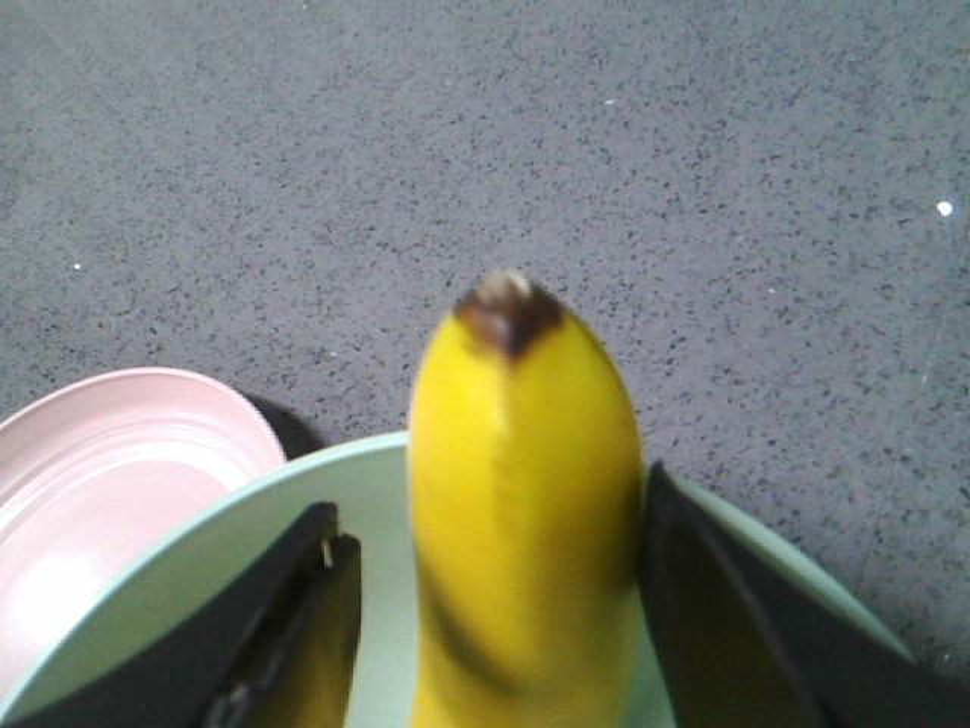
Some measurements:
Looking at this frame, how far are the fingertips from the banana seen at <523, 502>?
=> 0.5 in
